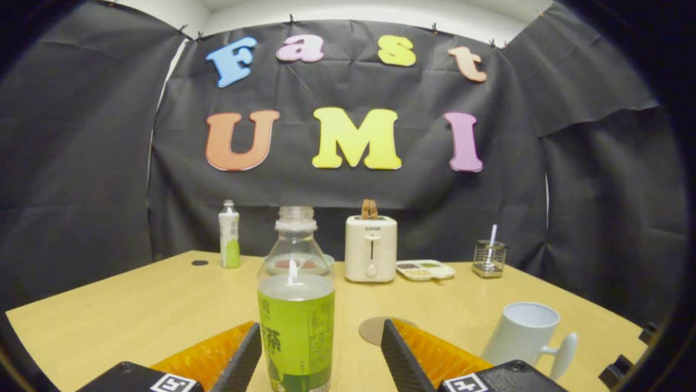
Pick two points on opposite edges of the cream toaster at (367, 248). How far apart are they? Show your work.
Actual size ≈ 12.2 cm
Edges: (344, 248), (396, 249)
Apparent size = √((396 - 344)² + (249 - 248)²) = 52 px
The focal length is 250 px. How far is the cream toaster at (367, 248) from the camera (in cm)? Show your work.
Depth = focal length · actual size / apparent size = 250 · 12.2 / 52 = 58.7 cm
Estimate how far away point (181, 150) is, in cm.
82.3
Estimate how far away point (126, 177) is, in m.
0.686
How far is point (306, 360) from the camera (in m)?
0.157
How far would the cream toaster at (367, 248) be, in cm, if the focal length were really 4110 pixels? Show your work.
Depth = focal length · actual size / apparent size = 4110 · 12.2 / 52 = 964.3 cm
